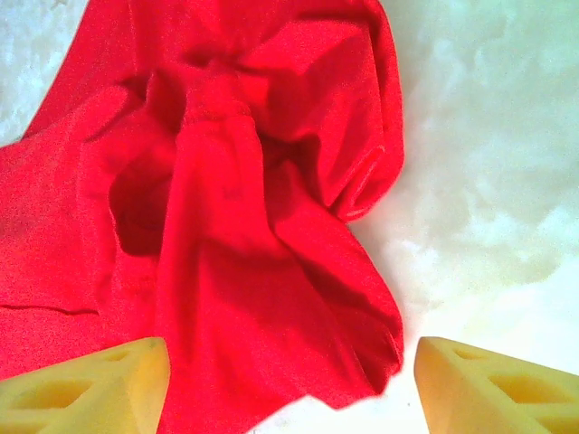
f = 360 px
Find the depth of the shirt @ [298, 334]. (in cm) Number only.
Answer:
14.6
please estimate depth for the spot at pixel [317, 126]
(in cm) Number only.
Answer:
15.6
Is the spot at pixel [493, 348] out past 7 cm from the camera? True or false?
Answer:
true
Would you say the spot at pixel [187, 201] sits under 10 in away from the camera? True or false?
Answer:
true
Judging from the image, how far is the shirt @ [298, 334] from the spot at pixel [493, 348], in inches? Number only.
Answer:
3.2
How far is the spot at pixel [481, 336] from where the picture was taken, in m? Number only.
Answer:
0.149
